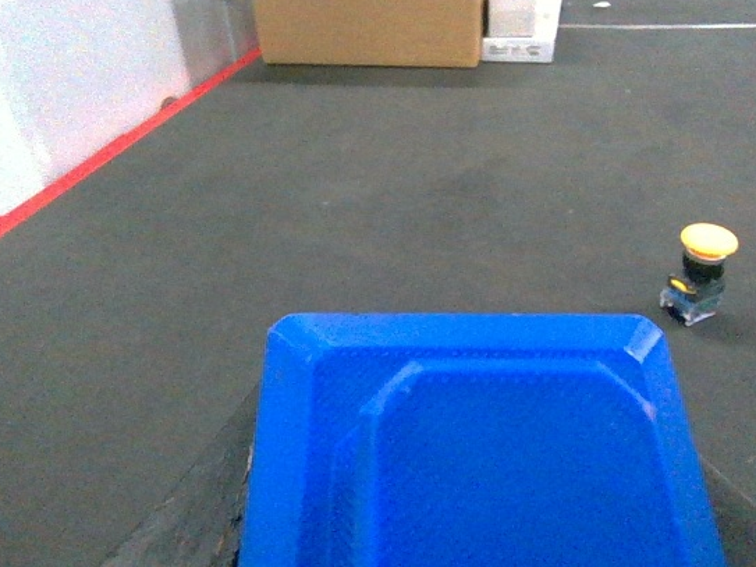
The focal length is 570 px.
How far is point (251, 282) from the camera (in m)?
0.563
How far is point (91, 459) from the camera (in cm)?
39.9
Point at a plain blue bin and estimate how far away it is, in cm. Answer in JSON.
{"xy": [426, 440], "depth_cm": 6.0}
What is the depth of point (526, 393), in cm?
6.4
